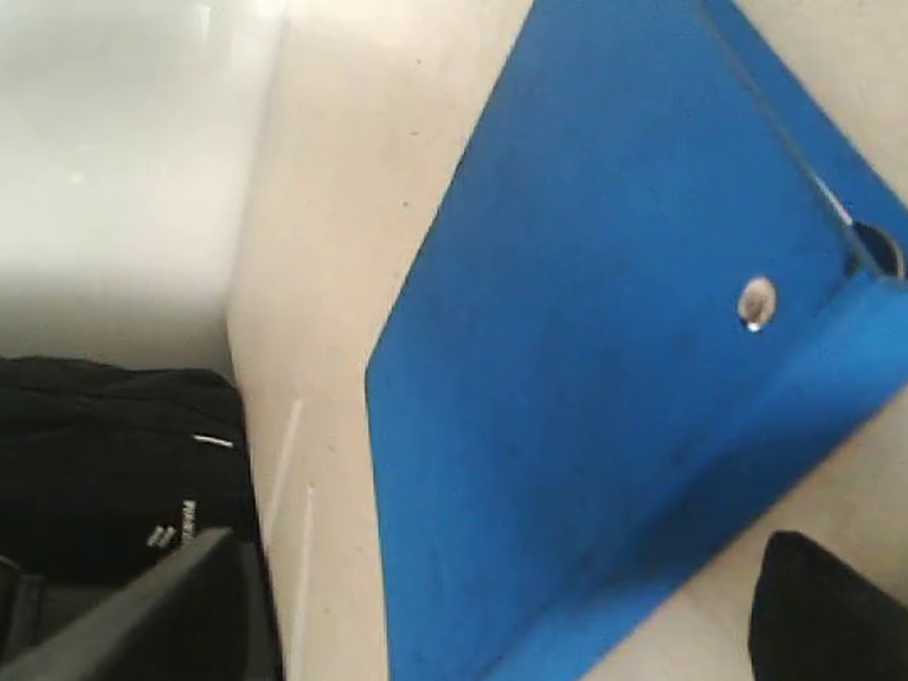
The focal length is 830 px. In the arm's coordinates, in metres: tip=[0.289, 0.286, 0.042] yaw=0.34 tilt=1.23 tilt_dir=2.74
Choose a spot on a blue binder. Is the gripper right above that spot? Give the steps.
Blue binder: pixel (579, 411)
Where the gripper would land: (768, 604)
Error right in the image ≈ -0.017 m
Error up in the image ≈ 0.035 m
Image right, in the arm's axes = (cos(yaw), sin(yaw)) = (cos(0.34), sin(0.34)) = (0.943, 0.333)
Image up, in the arm's axes = (-sin(yaw), cos(yaw)) = (-0.333, 0.943)
Move = error right × image right + error up × image up = -0.017 × (0.943, 0.333) + 0.035 × (-0.333, 0.943) = (-0.028, 0.027) m
New position = tip + move = (0.289, 0.286) + (-0.028, 0.027) = (0.261, 0.313) m
Length of the move = √((-0.028)² + 0.027²) = 0.039 m
Lined up (within 0.02 m)? 0.039 ≥ 0.02, so no
